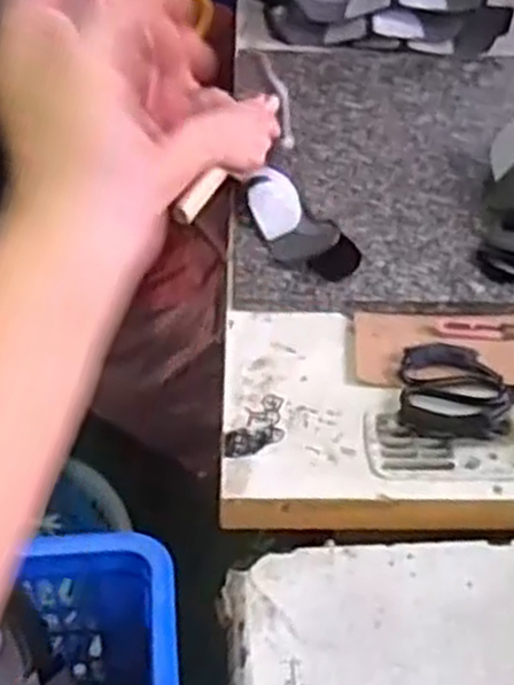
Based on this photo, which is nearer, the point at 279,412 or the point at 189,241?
the point at 279,412

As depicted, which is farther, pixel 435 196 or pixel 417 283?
pixel 435 196

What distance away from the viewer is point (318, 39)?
1.367m

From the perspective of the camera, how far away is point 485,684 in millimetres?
667

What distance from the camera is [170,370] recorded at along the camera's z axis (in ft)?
3.704

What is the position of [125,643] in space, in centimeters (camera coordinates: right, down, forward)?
(-11.2, 25.8, 77.8)

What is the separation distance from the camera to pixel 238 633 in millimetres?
705

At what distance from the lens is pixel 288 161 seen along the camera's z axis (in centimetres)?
110.1

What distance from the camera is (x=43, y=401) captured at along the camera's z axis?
0.304 m

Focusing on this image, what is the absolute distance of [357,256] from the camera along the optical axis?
3.046ft

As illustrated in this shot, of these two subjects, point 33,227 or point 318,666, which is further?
point 318,666

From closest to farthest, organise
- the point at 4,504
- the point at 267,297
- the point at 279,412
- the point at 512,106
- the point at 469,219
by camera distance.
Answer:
1. the point at 4,504
2. the point at 279,412
3. the point at 267,297
4. the point at 469,219
5. the point at 512,106

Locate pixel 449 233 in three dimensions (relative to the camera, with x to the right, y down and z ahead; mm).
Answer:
(215, -122, 1002)

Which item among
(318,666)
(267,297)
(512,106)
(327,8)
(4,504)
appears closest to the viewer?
(4,504)

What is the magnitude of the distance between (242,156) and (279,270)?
13.5 centimetres

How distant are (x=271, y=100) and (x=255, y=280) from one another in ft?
0.833

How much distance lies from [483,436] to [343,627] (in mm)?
216

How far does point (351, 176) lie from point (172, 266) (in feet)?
0.889

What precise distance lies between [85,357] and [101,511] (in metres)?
1.084

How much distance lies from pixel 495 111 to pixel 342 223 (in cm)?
33.7

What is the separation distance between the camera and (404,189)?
1.060 m

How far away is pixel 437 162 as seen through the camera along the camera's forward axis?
1.106 meters

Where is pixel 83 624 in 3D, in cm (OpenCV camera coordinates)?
(-14.7, 23.9, 76.9)
